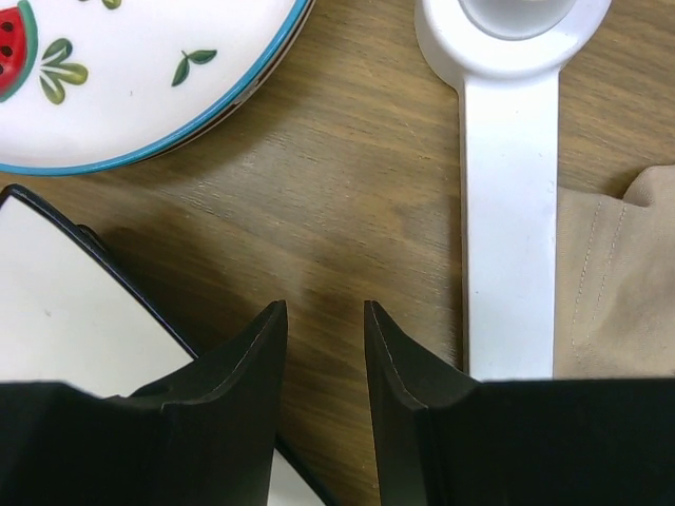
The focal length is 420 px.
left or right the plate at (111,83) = left
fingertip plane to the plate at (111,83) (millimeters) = 59
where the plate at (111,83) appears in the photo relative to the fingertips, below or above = above
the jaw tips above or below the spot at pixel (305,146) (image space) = below
